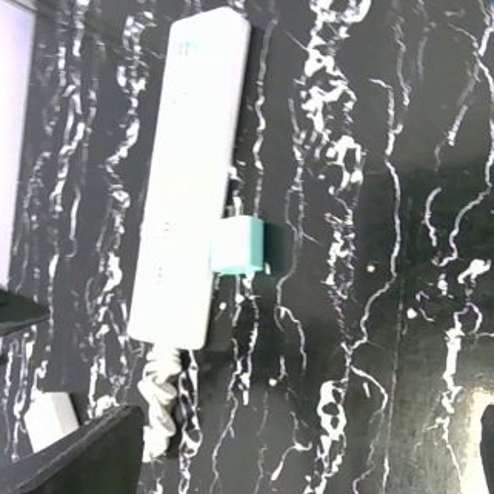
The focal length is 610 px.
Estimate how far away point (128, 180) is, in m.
0.638
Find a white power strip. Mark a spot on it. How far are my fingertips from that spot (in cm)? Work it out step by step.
Where the fingertips would meet: pixel (309, 417), depth ≈ 14.9 cm
White power strip: pixel (210, 43), depth ≈ 52.6 cm
Ahead = object depth - fingertip depth = 52.6 - 14.9 = 37.7 cm
Right of the fingertips ≈ -9.2 cm
Down from the fingertips ≈ -27.9 cm
Distance = √(ahead² + right² + down²) = √(37.7² + (-9.2)² + (-27.9)²) = 47.8 cm
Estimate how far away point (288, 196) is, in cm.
50.0
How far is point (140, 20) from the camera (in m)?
0.645
